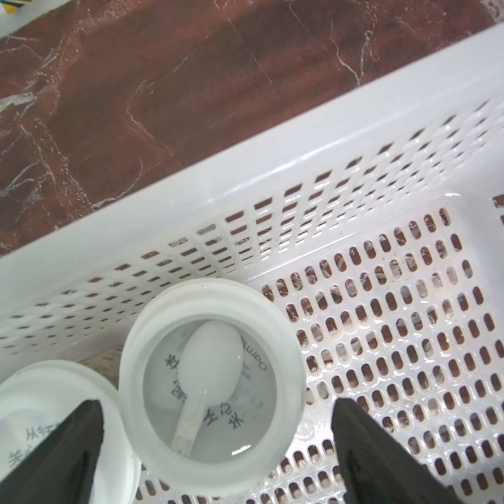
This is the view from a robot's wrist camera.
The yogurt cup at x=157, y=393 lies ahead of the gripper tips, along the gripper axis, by 1.0 cm.
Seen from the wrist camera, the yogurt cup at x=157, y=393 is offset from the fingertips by 2.2 cm to the left.
